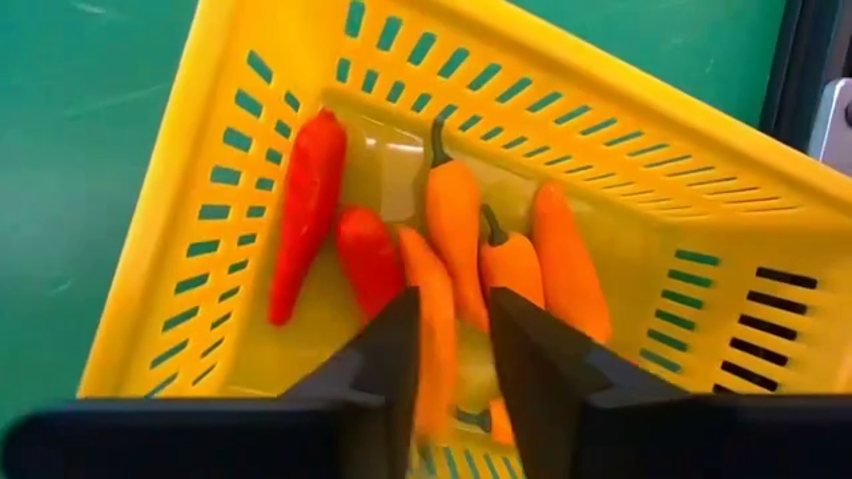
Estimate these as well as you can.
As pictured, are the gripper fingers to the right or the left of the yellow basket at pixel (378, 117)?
right
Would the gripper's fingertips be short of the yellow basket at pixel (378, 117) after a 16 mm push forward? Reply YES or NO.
YES.
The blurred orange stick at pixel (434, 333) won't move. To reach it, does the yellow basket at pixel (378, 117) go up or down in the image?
down
